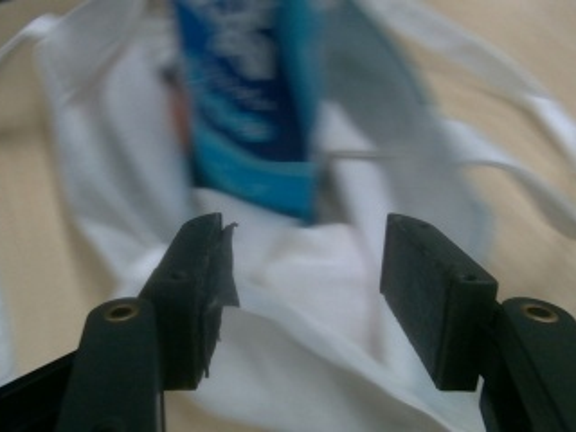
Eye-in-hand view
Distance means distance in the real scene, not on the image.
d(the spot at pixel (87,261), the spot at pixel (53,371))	18.4 cm
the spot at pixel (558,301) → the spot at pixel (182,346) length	23.7 cm
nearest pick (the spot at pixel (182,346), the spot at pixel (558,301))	The spot at pixel (182,346)
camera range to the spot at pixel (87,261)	22.5 cm
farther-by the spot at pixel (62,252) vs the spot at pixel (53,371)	16.6 cm
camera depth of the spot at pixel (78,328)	20.5 cm
